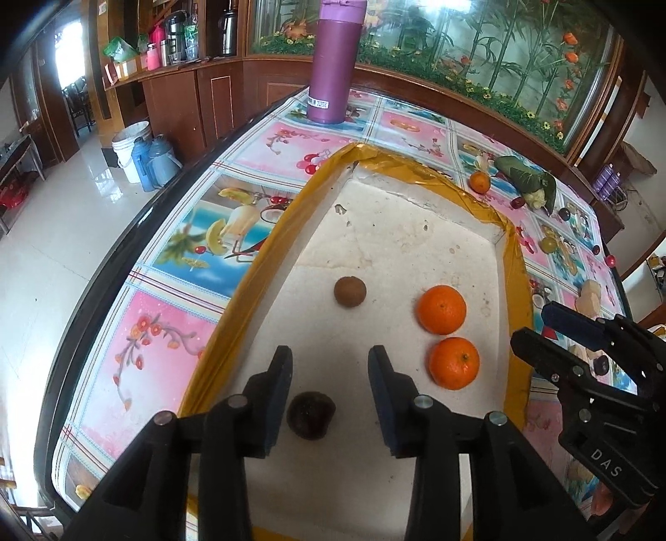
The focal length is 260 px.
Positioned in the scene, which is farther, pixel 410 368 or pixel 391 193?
pixel 391 193

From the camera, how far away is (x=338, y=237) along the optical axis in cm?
20.7

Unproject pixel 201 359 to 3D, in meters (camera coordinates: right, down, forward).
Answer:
(-0.060, 0.034, 0.106)

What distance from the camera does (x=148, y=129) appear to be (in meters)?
1.05

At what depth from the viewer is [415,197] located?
9.31 inches

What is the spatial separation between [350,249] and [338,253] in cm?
1.2

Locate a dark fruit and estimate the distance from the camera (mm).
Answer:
(309, 416), 120 mm

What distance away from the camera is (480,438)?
62 mm

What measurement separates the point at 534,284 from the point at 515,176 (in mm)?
238

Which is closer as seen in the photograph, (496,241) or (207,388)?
(207,388)

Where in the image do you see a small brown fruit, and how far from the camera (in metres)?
(350, 292), 0.167 metres

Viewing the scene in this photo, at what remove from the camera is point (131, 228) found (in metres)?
0.18

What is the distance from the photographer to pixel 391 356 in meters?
0.16

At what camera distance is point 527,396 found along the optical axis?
0.391 feet

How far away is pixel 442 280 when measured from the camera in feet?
0.66

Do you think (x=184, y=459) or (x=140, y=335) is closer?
(x=184, y=459)

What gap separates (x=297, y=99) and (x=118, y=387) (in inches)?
18.59

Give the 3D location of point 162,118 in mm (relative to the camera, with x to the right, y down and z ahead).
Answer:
(-954, -964, 990)

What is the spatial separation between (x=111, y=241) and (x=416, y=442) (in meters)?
1.63
